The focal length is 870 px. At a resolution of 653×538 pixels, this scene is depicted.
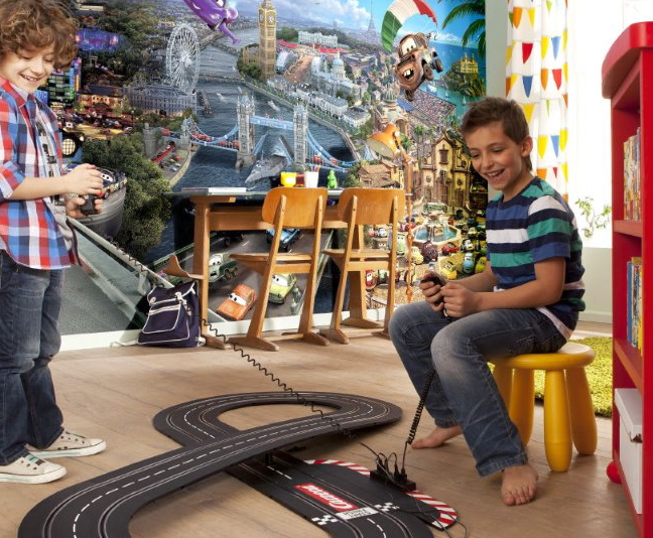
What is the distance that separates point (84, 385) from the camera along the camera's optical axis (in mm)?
3271

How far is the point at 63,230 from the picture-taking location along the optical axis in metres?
2.12

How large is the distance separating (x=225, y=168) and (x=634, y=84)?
10.7 feet

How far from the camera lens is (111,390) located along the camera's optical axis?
3.17 m

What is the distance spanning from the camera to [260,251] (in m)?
4.81

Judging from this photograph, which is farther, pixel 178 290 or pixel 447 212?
pixel 447 212

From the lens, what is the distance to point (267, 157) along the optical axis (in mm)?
4817

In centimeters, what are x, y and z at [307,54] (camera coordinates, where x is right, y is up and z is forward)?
(-10, 121, 494)

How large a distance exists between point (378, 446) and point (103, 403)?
107 centimetres

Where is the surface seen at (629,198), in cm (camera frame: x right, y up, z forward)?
(66, 15, 185)

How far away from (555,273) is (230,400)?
1292mm

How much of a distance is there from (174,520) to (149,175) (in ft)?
9.25

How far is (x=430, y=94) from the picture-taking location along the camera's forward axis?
545cm

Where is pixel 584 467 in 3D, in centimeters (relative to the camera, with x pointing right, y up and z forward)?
(63, -48, 209)

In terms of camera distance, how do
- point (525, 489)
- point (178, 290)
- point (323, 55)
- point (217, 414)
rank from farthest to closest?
1. point (323, 55)
2. point (178, 290)
3. point (217, 414)
4. point (525, 489)

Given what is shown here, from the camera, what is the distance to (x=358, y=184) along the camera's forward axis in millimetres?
5158

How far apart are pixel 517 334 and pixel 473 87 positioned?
3.91m

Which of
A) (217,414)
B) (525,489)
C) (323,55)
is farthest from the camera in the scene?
(323,55)

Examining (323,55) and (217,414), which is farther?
(323,55)

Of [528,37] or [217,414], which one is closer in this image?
[217,414]

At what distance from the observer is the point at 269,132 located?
4824 mm

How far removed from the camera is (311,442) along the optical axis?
237cm

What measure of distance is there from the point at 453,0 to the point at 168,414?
3803 mm
